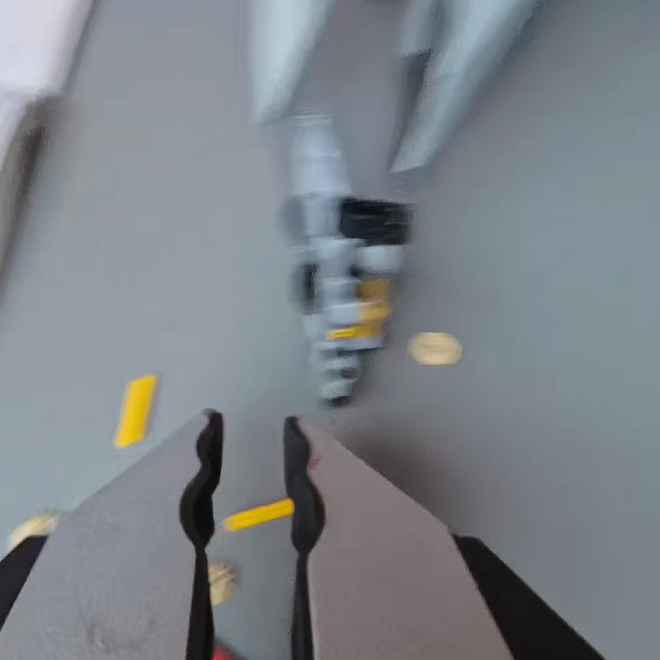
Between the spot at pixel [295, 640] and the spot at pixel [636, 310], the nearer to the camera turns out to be the spot at pixel [295, 640].
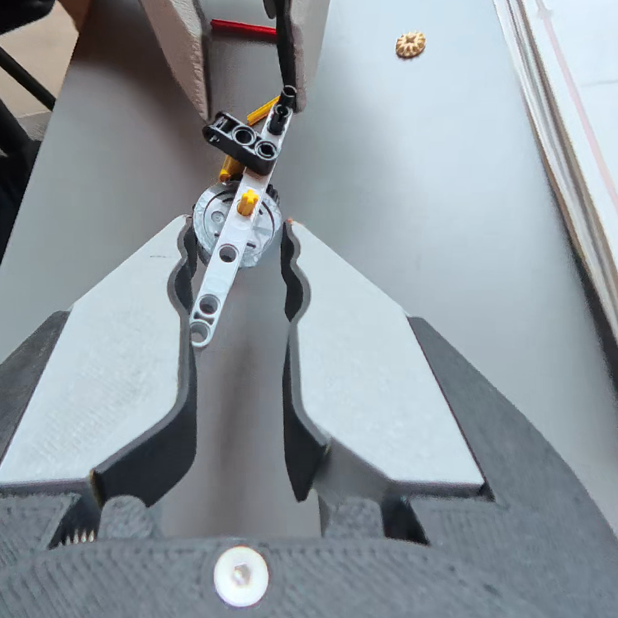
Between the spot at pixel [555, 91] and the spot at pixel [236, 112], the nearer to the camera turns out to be the spot at pixel [555, 91].
